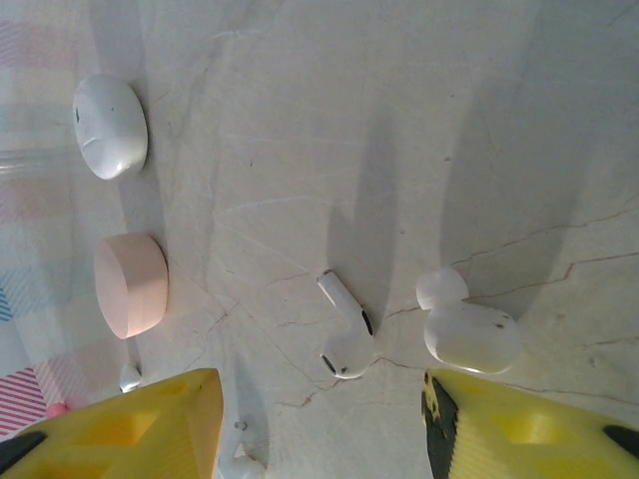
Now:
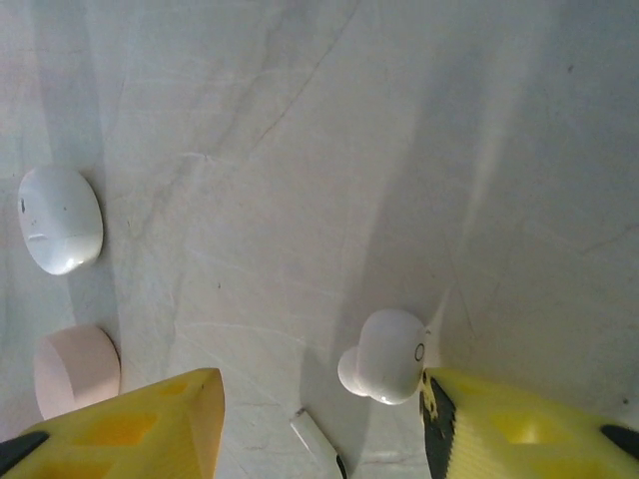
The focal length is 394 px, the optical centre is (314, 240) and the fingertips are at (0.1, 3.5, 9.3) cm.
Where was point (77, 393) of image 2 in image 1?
[130, 288]
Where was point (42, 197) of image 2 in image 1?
[93, 101]
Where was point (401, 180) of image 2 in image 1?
out of view
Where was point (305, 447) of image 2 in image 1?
[331, 304]
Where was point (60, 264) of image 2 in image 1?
[111, 169]
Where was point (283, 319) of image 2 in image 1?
[310, 183]
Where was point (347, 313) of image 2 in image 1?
[370, 159]
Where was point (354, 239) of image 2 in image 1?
[375, 76]
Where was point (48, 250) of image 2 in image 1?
[100, 155]
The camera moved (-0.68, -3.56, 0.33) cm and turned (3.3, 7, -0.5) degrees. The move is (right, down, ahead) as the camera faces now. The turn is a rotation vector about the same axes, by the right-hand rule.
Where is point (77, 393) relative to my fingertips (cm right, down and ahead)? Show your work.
Match in image 1: (130, 288)
Lens distortion: small
Corrected for the turn = (130, 288) rotated by (-3.3, -7, 0.5) degrees = (65, 313)
Shift in y = 313 − 393 = -80 px
Pixels from centre = 313 − 240 = 73 px
Depth = (focal length × move down − pixels from centre × move ahead) ÷ shift = (394 × (-3.56) − 73 × 0.33) ÷ (-80) = (-1402.64 − 24.09) ÷ (-80) = -1426.73 ÷ (-80) = 17.8 cm
Right of the camera ≈ -10.9 cm
Down from the camera ≈ 7.0 cm
From the fingertips = (right, down, depth) − fingertips = (-10.9, 7.0, 17.8) − (0.1, 3.5, 9.3) = (-11.0, 3.5, 8.5) cm
Between the fingers? no
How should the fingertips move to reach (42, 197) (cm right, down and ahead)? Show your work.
Match in image 1: (93, 101)
Lens distortion: small
Corrected for the turn = (93, 101) rotated by (-3.3, -7, 0.5) degrees = (31, 114)
Shift in y = 114 − 197 = -83 px
Pixels from centre = 114 − 240 = -126 px
Depth = (focal length × move down − pixels from centre × move ahead) ÷ shift = (394 × (-3.56) − (-126) × 0.33) ÷ (-83) = (-1402.64 − (-41.58)) ÷ (-83) = -1361.06 ÷ (-83) = 16.4 cm
Right of the camera ≈ -11.5 cm
Down from the camera ≈ -1.8 cm
From the fingertips = (right, down, depth) − fingertips = (-11.5, -1.8, 16.4) − (0.1, 3.5, 9.3) = (-11.6, -5.3, 7.1) cm
Between the fingers? no
